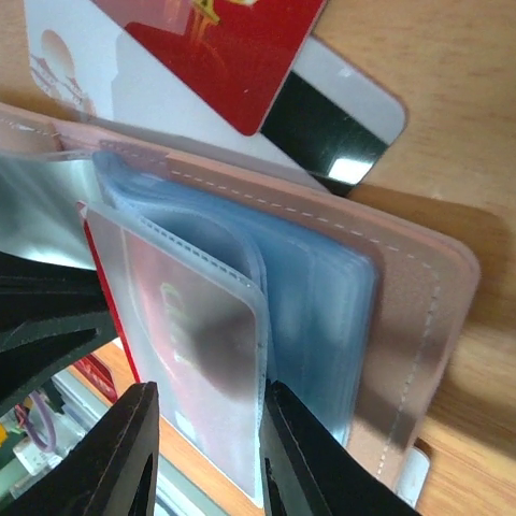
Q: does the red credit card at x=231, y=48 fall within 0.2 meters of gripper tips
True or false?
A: true
